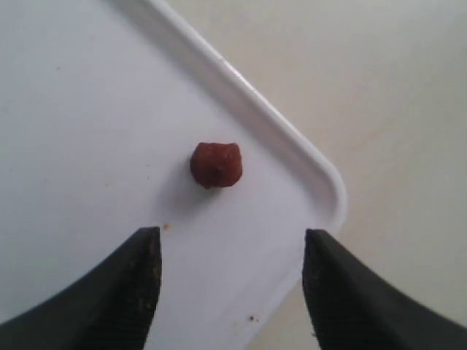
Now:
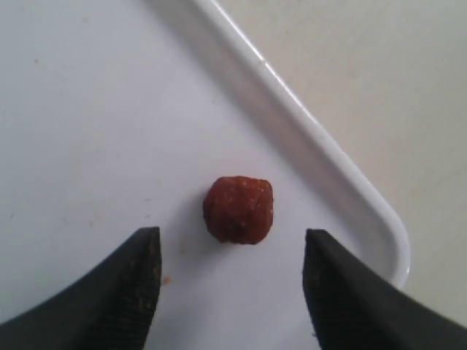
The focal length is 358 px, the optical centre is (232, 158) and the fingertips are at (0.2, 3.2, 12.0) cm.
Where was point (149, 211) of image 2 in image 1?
[149, 174]
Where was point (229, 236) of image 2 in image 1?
[211, 181]
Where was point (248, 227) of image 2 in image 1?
[224, 172]
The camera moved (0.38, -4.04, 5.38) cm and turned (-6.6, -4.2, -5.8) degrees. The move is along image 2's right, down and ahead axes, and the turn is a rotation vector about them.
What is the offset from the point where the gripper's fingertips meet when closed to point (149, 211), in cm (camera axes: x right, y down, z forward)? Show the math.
Match in image 1: (149, 174)
Lens distortion: small
Without the rotation = (149, 174) rotated by (6.6, 4.2, 5.8) degrees = (177, 126)
Disparity in y = 126 - 211 = -85 px
Pixels from centre = 126 - 158 = -32 px
Depth = (focal length * move down - pixels from centre * move ahead) / disparity = (358 * (-4.04) - (-32) * 5.38) / (-85) = (-1446.32 - (-172.16)) / (-85) = -1274.16 / (-85) = 15.0 cm
Right of the camera = (x - centre x) * depth / focal length = (149 - 232) * 15.0 / 358 = -3.5 cm
Down from the camera = (y - centre y) * depth / focal length = (211 - 158) * 15.0 / 358 = 2.2 cm
Offset = (right, down, depth) - fingertips = (-3.5, 2.2, 15.0) - (0.2, 3.2, 12.0) = (-3.7, -1.0, 3.0) cm
Would the fingertips close on that exact spot? no
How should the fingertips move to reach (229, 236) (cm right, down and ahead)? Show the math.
Match in image 1: (211, 181)
Lens distortion: small
Without the rotation = (211, 181) rotated by (6.6, 4.2, 5.8) degrees = (237, 139)
Disparity in y = 139 - 236 = -97 px
Pixels from centre = 139 - 158 = -19 px
Depth = (focal length * move down - pixels from centre * move ahead) / disparity = (358 * (-4.04) - (-19) * 5.38) / (-97) = (-1446.32 - (-102.22)) / (-97) = -1344.1 / (-97) = 13.9 cm
Right of the camera = (x - centre x) * depth / focal length = (229 - 232) * 13.9 / 358 = -0.1 cm
Down from the camera = (y - centre y) * depth / focal length = (236 - 158) * 13.9 / 358 = 3.0 cm
Offset = (right, down, depth) - fingertips = (-0.1, 3.0, 13.9) - (0.2, 3.2, 12.0) = (-0.3, -0.2, 1.9) cm
Would the fingertips close on that exact spot? no
